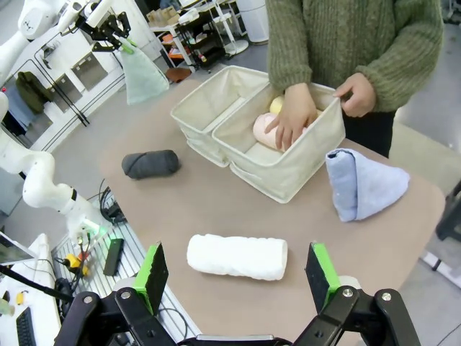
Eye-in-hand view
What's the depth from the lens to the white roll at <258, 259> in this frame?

Estimated at 47.4 cm.

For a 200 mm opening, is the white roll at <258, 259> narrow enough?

Yep

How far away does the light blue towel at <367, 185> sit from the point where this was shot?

Roughly 44.6 cm.

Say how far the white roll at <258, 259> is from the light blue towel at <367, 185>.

roughly 25.0 cm

